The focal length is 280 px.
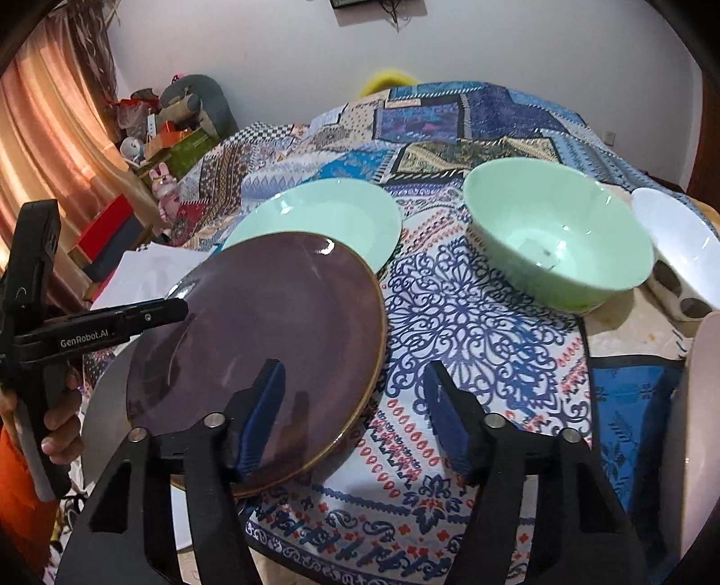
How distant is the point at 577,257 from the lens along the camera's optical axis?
0.159 metres

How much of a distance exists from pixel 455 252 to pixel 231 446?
17.6 cm

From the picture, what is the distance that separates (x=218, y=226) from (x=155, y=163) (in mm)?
949

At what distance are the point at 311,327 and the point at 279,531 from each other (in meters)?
0.118

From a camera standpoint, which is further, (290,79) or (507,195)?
(290,79)

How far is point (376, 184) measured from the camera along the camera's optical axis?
285mm

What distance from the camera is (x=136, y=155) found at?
3.615 feet

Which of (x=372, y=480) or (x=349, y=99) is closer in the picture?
(x=372, y=480)

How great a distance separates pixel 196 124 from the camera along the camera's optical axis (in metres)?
1.155

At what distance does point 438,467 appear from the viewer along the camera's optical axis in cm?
10.6

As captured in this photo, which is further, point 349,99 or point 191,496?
point 349,99

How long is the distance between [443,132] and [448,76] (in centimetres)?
99.6

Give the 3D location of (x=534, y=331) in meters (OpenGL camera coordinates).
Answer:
(0.099, -0.018, -0.128)

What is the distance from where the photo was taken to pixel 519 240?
0.597ft

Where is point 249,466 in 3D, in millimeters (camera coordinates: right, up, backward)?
(-30, -49, -66)

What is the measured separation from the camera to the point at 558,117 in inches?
14.10

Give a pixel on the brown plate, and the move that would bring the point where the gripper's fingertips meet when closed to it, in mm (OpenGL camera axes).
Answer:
[266,342], offset (-54, 10, -34)

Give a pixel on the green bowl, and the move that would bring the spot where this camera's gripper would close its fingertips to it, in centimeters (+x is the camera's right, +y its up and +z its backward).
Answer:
[558, 243], offset (16.1, 8.0, -4.2)

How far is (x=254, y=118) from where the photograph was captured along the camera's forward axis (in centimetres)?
129.0

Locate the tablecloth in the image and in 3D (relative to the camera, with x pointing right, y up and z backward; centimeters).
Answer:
(473, 315), at (6.7, -0.9, -14.5)
